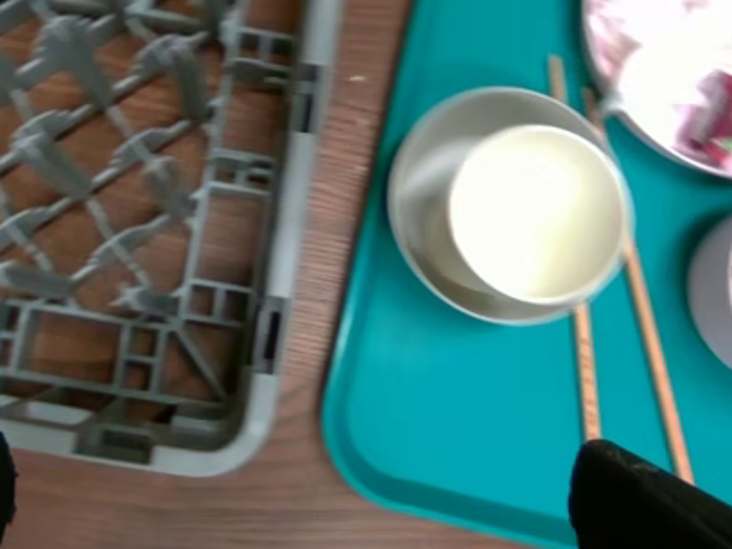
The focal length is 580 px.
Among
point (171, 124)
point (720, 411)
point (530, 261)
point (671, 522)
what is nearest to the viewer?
point (671, 522)

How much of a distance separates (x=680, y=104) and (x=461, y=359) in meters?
0.203

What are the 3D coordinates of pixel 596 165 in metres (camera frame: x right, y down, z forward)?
(0.097, -0.046, 0.259)

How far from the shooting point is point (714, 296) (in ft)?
1.092

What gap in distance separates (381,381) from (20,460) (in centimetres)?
19.5

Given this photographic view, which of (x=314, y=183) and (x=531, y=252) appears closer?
(x=531, y=252)

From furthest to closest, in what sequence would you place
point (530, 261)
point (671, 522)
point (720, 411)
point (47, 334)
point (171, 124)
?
point (720, 411) > point (171, 124) > point (47, 334) > point (530, 261) > point (671, 522)

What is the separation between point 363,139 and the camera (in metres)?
0.338

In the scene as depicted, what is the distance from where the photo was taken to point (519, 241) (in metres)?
0.254

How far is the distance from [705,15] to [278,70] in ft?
0.883

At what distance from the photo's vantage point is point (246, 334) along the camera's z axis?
0.970 ft

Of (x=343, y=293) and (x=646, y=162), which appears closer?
(x=343, y=293)

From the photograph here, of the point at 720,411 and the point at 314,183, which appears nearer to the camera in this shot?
the point at 314,183

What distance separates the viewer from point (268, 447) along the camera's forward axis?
1.023ft

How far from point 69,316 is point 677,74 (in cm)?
37.8

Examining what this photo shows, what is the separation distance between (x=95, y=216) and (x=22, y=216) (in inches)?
1.39

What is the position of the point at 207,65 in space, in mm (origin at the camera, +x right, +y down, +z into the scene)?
(-90, -119, 320)

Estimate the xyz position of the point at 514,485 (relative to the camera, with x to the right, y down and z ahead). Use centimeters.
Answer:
(7.9, 11.5, 33.3)

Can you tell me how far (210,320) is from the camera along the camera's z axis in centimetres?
29.2

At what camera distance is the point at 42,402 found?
0.758 feet

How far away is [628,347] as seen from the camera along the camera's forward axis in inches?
13.90

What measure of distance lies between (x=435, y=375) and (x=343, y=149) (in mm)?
137

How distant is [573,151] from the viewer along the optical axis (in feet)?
0.846
